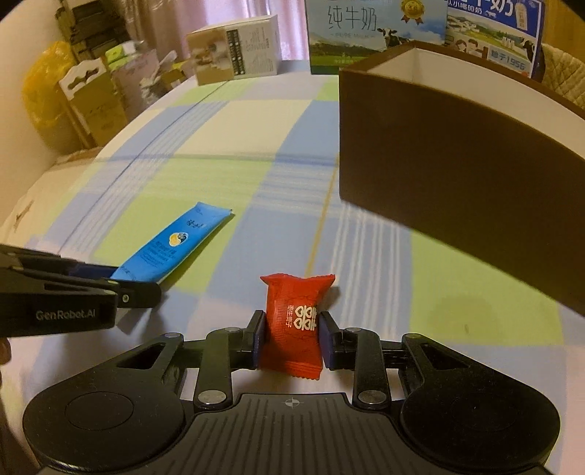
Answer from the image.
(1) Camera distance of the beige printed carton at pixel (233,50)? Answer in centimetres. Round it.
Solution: Close to 44 cm.
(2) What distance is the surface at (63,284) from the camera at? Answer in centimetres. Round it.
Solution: Somewhere near 10 cm.
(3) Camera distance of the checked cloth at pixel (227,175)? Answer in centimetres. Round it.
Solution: It's about 28 cm away.
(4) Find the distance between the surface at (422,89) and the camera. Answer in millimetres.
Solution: It's 124 mm away.
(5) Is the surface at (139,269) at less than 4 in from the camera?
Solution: no
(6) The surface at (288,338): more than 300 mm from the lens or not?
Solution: no
